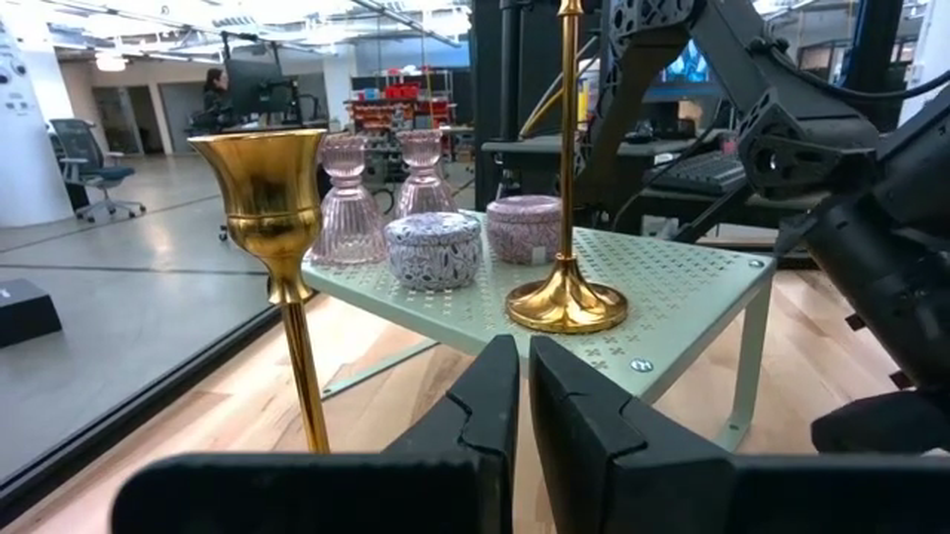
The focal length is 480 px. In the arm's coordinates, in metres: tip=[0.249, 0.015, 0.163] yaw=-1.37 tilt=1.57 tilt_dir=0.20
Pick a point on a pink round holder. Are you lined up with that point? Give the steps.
Pink round holder: at (523, 227)
Going straight down, the gripper lands: below the picture
Error right in the picture ≈ 0.019 m
Error up in the picture ≈ 0.234 m
Picture right, in the arm's axes = (cos(yaw), sin(yaw)) = (cos(-1.37), sin(-1.37)) = (0.199, -0.980)
Picture up, in the arm's axes = (-sin(yaw), cos(yaw)) = (0.980, 0.199)
Move = error right * picture right + error up * picture up = 0.019 * (0.199, -0.980) + 0.234 * (0.980, 0.199) = (0.233, 0.028) m
Target = tip + move = (0.249, 0.015) + (0.233, 0.028) = (0.482, 0.043) m
Length of the move = sqrt(0.233^2 + 0.028^2) = 0.235 m
Lined up (within 0.02 m)? 0.235 >= 0.02, so no
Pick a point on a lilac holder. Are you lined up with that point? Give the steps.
Lilac holder: at (434, 246)
Going straight down, the gripper lands: below the picture
Error right in the picture ≈ -0.040 m
Error up in the picture ≈ 0.193 m
Picture right, in the arm's axes = (cos(yaw), sin(yaw)) = (cos(-1.37), sin(-1.37)) = (0.199, -0.980)
Picture up, in the arm's axes = (-sin(yaw), cos(yaw)) = (0.980, 0.199)
Move = error right * picture right + error up * picture up = -0.040 * (0.199, -0.980) + 0.193 * (0.980, 0.199) = (0.181, 0.078) m
Target = tip + move = (0.249, 0.015) + (0.181, 0.078) = (0.430, 0.093) m
Length of the move = sqrt(0.181^2 + 0.078^2) = 0.197 m
Lined up (within 0.02 m)? 0.197 >= 0.02, so no
